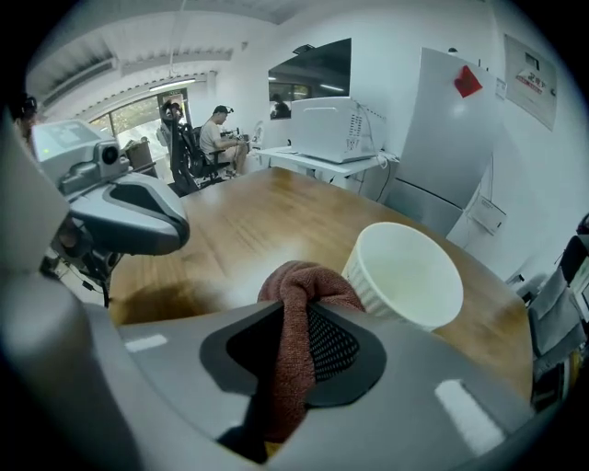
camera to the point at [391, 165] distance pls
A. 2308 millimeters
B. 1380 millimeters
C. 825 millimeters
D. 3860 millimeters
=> C
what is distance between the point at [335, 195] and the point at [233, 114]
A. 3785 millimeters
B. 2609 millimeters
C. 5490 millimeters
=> A
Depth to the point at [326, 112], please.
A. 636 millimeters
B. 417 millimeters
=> B
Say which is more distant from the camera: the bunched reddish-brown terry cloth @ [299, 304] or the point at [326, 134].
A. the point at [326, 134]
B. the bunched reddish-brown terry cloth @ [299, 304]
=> A
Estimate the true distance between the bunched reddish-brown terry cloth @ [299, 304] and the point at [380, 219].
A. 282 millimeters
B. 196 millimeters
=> A
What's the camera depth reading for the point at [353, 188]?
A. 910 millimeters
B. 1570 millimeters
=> B
